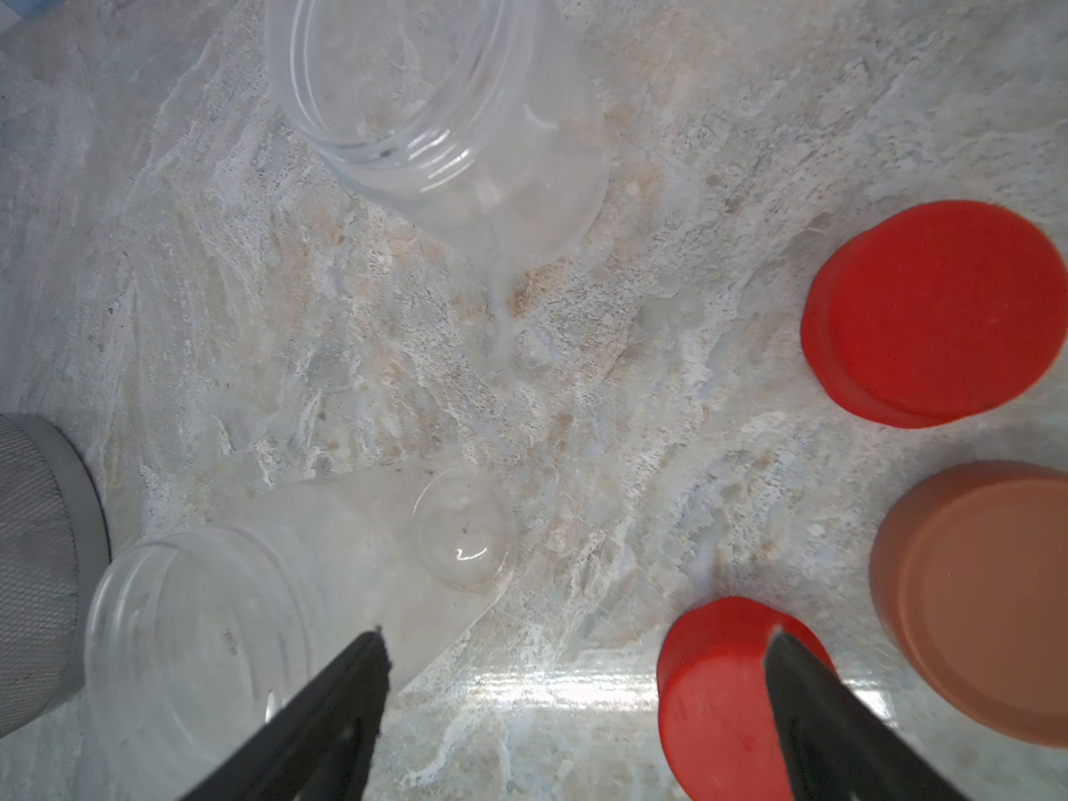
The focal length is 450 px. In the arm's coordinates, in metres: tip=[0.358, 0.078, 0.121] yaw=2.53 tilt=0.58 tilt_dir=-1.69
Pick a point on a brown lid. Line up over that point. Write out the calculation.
Brown lid: at (1044, 599)
Spot straight below the gripper: (658, 535)
Gap right in the picture ≈ 0.126 m
Gap up in the picture ≈ -0.005 m
Picture right, in the arm's axes = (cos(yaw), sin(yaw)) = (cos(2.53), sin(2.53)) = (-0.819, 0.574)
Picture up, in the arm's axes = (-sin(yaw), cos(yaw)) = (-0.574, -0.819)
Move = gap right · picture right + gap up · picture up = 0.126 · (-0.819, 0.574) + (-0.005) · (-0.574, -0.819) = (-0.100, 0.076) m
Target = tip + move = (0.358, 0.078) + (-0.100, 0.076) = (0.258, 0.154) m
Length of the move = √((-0.100)² + 0.076²) = 0.126 m
Lined up before moving (within 0.02 m)? 0.126 ≥ 0.02, so no
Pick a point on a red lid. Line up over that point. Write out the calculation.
Red lid: at (937, 315)
Spot straight below the gripper: (658, 535)
Gap right in the picture ≈ 0.094 m
Gap up in the picture ≈ 0.078 m
Picture right, in the arm's axes = (cos(yaw), sin(yaw)) = (cos(2.53), sin(2.53)) = (-0.819, 0.574)
Picture up, in the arm's axes = (-sin(yaw), cos(yaw)) = (-0.574, -0.819)
Move = gap right · picture right + gap up · picture up = 0.094 · (-0.819, 0.574) + 0.078 · (-0.574, -0.819) = (-0.122, -0.010) m
Target = tip + move = (0.358, 0.078) + (-0.122, -0.010) = (0.236, 0.068) m
Length of the move = √((-0.122)² + (-0.010)²) = 0.122 m
Lined up before moving (within 0.02 m)? 0.122 ≥ 0.02, so no
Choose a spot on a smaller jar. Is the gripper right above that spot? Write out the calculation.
Smaller jar: at (483, 68)
Spot straight below the gripper: (658, 535)
Gap right in the picture ≈ -0.029 m
Gap up in the picture ≈ 0.132 m
Picture right, in the arm's axes = (cos(yaw), sin(yaw)) = (cos(2.53), sin(2.53)) = (-0.819, 0.574)
Picture up, in the arm's axes = (-sin(yaw), cos(yaw)) = (-0.574, -0.819)
Move = gap right · picture right + gap up · picture up = -0.029 · (-0.819, 0.574) + 0.132 · (-0.574, -0.819) = (-0.052, -0.125) m
Target = tip + move = (0.358, 0.078) + (-0.052, -0.125) = (0.306, -0.047) m
Length of the move = √((-0.052)² + (-0.125)²) = 0.135 m
Lined up (within 0.02 m)? 0.135 ≥ 0.02, so no
